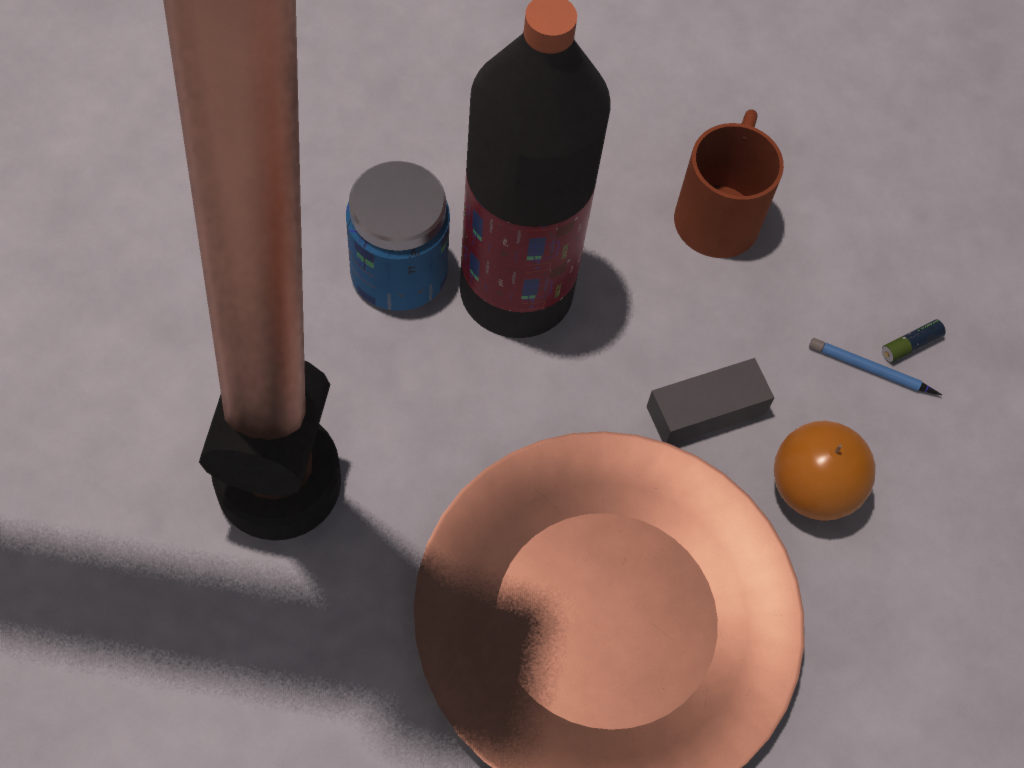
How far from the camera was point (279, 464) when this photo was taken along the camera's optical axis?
0.888m

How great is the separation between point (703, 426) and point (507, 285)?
0.176 m

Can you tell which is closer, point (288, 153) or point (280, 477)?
point (288, 153)

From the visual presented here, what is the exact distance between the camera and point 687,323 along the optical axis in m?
1.099

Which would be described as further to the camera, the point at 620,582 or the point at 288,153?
the point at 620,582

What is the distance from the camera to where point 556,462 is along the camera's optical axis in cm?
102.3

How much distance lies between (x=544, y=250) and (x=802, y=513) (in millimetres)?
259

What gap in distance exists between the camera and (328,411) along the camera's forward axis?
104.7 cm

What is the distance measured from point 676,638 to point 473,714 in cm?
15.1

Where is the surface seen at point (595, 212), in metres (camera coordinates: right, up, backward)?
(0.066, 0.136, -1.139)

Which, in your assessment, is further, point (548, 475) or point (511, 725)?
point (548, 475)

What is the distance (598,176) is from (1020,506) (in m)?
0.410

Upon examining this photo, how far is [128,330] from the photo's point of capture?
1.067 metres

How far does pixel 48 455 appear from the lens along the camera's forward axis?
101.9 centimetres

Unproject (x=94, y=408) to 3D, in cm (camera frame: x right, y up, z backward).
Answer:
(-30.2, -1.8, -103.7)

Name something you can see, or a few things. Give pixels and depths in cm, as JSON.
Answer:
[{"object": "plate", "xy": [608, 610], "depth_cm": 98.9}, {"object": "block", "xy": [710, 401], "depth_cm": 103.9}]

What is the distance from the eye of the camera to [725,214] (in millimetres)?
1073

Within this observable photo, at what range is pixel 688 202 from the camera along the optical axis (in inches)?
43.06
